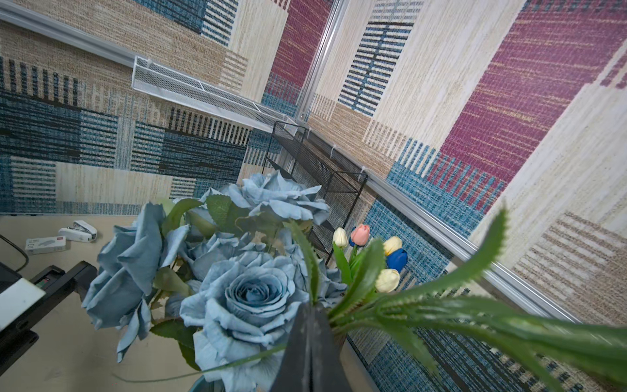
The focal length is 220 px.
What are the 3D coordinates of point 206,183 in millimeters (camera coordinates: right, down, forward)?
(-372, -34, 791)

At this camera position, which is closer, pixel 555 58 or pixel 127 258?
pixel 127 258

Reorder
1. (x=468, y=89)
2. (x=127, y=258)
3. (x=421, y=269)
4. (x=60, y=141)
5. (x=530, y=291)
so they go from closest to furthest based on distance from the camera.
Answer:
1. (x=127, y=258)
2. (x=530, y=291)
3. (x=468, y=89)
4. (x=421, y=269)
5. (x=60, y=141)

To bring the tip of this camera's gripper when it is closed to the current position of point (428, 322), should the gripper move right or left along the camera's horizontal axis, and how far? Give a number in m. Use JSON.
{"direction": "right", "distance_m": 0.056}

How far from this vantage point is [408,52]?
1.736 ft

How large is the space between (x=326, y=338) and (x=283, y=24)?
0.80m

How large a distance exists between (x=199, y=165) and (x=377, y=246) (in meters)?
0.77

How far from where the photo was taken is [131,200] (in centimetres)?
68.9

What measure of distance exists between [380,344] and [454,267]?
0.26 m

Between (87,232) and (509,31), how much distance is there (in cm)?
95.3

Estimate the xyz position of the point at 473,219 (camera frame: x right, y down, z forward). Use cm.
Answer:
(31.1, 4.6, 42.0)

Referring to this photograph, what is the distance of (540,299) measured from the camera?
1.022 ft

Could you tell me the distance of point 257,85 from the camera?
719mm

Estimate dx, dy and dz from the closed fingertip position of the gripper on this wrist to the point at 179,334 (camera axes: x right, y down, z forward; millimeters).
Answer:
(-102, 53, 80)

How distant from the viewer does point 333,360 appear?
2.55 inches

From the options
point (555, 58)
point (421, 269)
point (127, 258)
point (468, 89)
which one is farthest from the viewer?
point (421, 269)

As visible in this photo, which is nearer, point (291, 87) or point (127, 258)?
point (127, 258)

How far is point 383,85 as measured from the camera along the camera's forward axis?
578 millimetres

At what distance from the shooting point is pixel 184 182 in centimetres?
75.0

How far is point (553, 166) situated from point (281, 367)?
48.2cm

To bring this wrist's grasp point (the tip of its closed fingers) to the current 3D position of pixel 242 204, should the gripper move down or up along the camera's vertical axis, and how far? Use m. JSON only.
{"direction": "up", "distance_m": 0.041}

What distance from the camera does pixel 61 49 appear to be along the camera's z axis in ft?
1.54

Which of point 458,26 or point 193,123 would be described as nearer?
point 458,26

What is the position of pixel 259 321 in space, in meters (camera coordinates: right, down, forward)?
(-0.035, 0.082, 0.152)

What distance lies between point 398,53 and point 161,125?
2.192 ft

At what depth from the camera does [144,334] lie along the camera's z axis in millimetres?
176

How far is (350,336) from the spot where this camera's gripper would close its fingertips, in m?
0.63
